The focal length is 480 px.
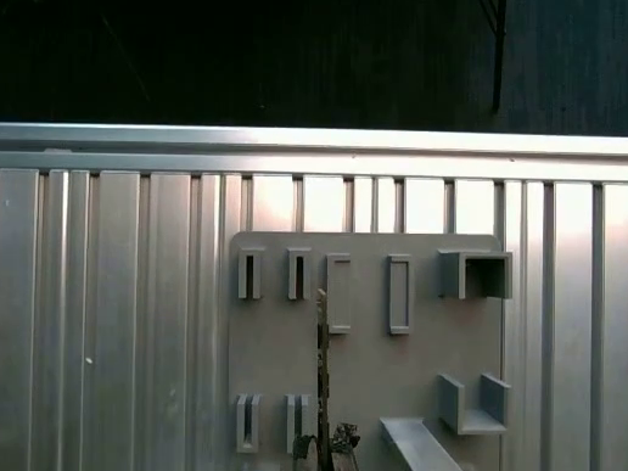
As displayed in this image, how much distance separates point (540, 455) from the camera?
377 millimetres

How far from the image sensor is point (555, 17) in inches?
51.05

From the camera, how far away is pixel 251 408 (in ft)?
1.123

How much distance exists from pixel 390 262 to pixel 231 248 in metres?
0.120

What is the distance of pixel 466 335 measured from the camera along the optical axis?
0.372 metres

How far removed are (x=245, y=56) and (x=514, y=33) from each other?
0.695 m

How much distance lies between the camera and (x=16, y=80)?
1.180 meters

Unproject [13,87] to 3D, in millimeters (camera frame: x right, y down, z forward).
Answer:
(-753, -373, 1179)

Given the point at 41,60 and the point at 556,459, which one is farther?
the point at 41,60

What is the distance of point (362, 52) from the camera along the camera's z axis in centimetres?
124.3

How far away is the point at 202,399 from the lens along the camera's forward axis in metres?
0.362

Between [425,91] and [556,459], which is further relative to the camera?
[425,91]

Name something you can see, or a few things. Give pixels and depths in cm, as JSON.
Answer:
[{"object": "grey holder plate", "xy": [403, 363], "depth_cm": 36.7}]

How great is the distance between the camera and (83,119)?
118.6 cm

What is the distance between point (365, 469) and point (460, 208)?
0.214 meters

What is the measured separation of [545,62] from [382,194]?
113.1cm

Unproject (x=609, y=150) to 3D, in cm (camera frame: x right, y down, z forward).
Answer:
(23.3, -6.7, 39.3)

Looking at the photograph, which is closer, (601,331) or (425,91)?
(601,331)
